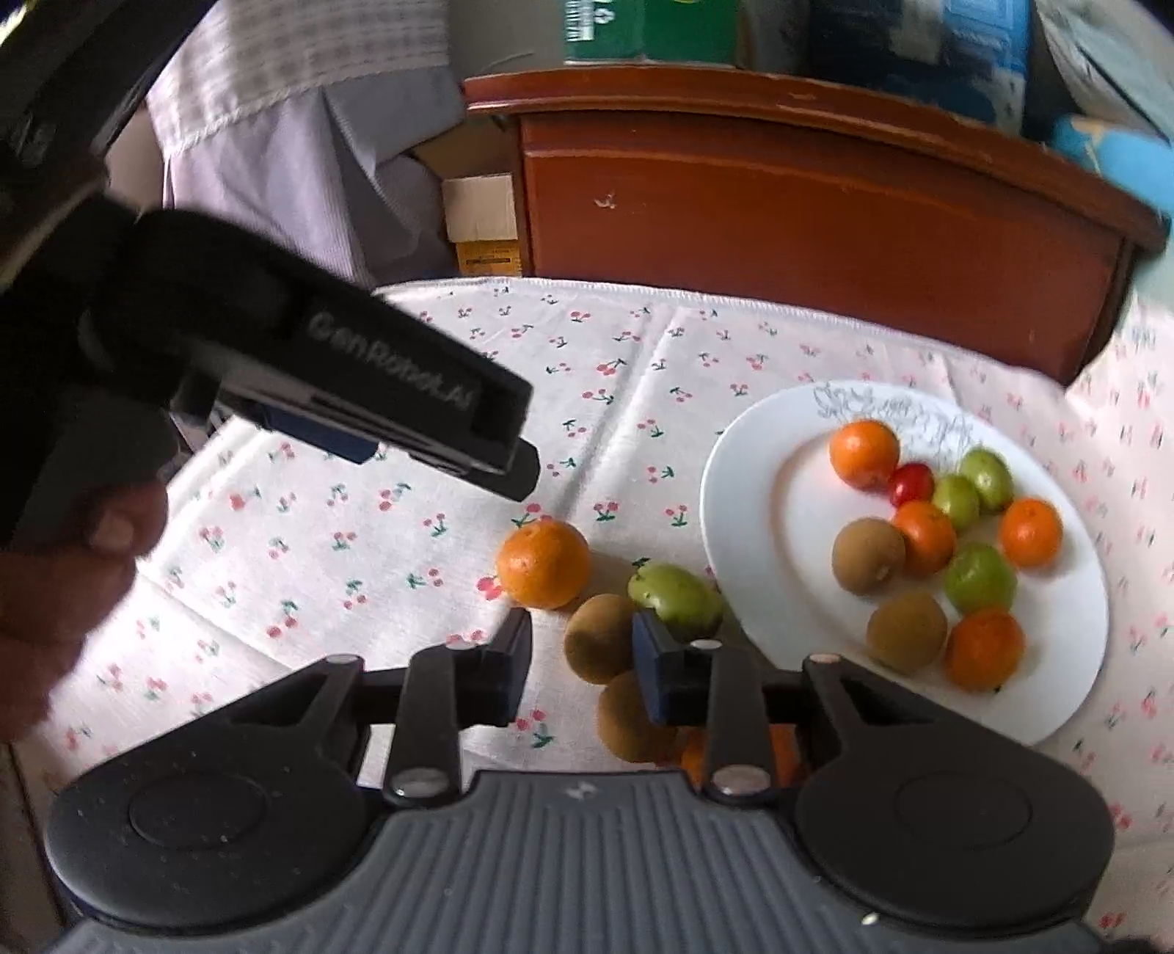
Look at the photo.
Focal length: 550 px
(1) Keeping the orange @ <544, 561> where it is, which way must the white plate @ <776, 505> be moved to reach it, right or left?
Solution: left
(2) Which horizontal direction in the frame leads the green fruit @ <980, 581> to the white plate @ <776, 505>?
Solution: left
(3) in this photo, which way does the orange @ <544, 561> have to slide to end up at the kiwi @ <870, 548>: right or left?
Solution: right
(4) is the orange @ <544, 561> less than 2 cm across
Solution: no
